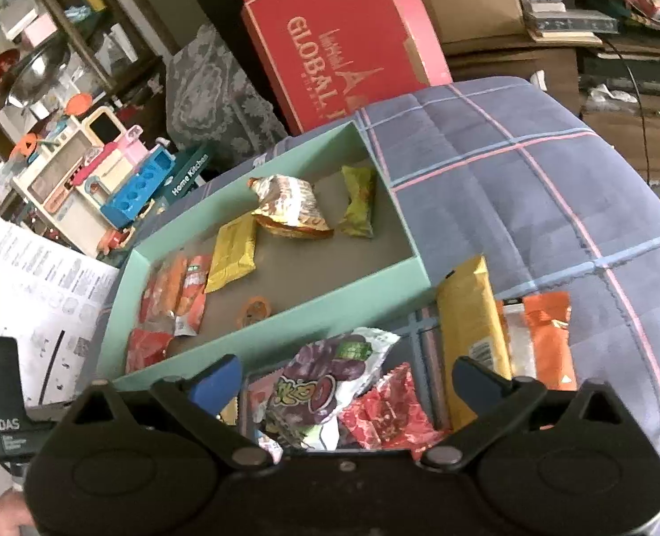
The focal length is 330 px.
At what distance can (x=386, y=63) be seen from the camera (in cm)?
51.7

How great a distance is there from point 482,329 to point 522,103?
361 millimetres

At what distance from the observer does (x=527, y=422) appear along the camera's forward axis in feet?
0.206

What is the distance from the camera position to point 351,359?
0.199m

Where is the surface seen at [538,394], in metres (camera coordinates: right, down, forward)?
(0.053, 0.032, 0.068)

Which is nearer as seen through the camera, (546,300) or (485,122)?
(546,300)

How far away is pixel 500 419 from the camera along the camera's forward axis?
0.061 metres

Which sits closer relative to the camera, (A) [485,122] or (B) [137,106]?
(A) [485,122]

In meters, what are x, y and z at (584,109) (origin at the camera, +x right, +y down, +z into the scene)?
(0.568, -0.368, 0.518)

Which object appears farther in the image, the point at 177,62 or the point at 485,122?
the point at 177,62

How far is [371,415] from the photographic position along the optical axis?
0.188 m

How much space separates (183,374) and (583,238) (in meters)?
0.370

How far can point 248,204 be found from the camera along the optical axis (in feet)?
1.418

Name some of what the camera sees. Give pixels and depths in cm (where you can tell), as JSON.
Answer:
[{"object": "printed paper sheet", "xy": [34, 296]}, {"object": "crinkled red wrapper", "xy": [390, 407], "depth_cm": 18.6}, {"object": "orange packet", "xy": [548, 336], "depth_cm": 16.6}, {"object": "long yellow packet", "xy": [466, 322], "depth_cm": 19.6}, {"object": "red carton", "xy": [333, 56], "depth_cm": 53.6}]

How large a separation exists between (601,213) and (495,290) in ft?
0.432

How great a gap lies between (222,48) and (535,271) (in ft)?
3.648

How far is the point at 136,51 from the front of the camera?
1008mm

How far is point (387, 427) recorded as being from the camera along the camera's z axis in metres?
0.179
